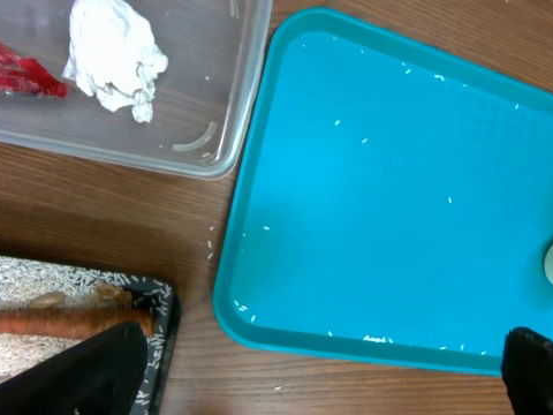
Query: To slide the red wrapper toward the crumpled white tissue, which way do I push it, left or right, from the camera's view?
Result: right
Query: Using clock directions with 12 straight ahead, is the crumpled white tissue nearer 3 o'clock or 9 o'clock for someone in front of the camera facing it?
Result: 3 o'clock
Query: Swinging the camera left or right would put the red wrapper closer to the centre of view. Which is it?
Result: left
